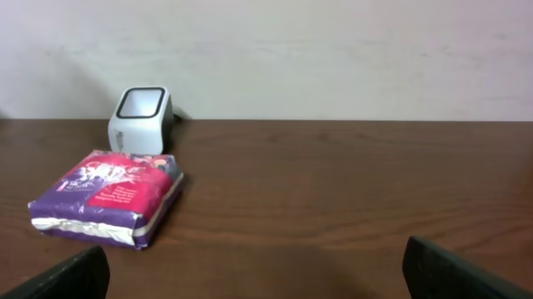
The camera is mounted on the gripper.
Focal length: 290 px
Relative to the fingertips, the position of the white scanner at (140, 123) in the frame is higher.
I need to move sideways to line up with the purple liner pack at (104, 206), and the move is 148 mm to the left.
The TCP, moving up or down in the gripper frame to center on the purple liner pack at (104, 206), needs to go 93 mm down.
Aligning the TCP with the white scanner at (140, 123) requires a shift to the left.
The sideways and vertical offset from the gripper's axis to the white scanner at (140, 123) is 175 mm to the left and 66 mm down.
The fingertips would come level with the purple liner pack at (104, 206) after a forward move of 177 mm.
